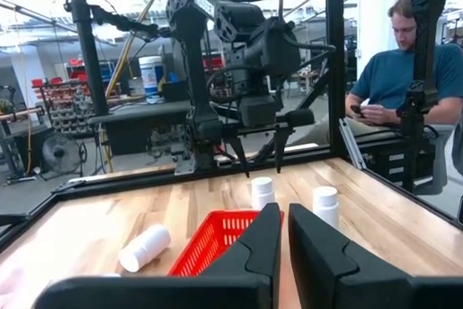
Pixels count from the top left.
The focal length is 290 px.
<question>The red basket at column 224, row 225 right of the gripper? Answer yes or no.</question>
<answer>no</answer>
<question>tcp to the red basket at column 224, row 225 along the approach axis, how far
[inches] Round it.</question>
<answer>11</answer>
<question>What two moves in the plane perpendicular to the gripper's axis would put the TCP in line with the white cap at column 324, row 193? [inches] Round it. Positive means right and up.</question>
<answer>[3, -5]</answer>
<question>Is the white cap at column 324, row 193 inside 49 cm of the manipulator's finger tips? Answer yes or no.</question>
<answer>yes</answer>
